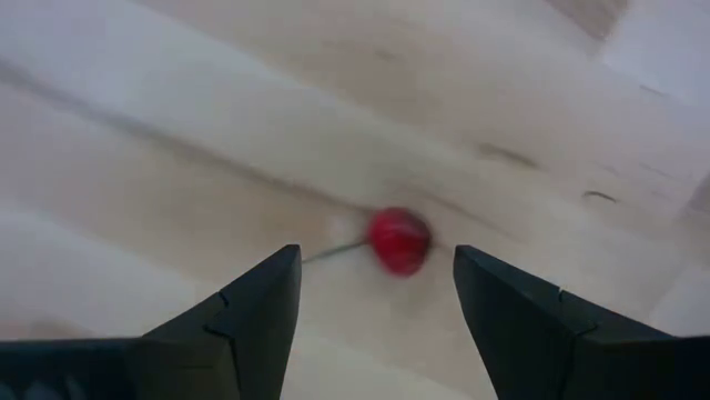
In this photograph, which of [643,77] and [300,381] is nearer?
[643,77]

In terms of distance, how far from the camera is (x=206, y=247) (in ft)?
0.471

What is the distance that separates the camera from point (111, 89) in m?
0.131

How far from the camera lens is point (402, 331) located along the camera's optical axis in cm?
14.7

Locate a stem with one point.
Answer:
(336, 251)

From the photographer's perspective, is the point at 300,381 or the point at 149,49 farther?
the point at 300,381

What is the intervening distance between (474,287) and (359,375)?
0.272ft

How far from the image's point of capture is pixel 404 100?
125 mm

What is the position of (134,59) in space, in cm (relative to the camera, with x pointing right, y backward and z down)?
(-7.8, -12.8, -5.0)

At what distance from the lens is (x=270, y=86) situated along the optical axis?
0.127 metres

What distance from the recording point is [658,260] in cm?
13.2

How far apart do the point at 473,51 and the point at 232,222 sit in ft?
0.348

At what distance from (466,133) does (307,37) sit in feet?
0.208

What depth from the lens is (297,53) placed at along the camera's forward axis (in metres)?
0.124

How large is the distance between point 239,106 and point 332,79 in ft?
0.114

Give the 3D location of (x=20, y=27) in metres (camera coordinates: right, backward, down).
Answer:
(-0.118, -0.128, -0.061)

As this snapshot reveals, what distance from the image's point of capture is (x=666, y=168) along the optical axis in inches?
4.89

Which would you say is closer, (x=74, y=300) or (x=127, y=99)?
(x=127, y=99)
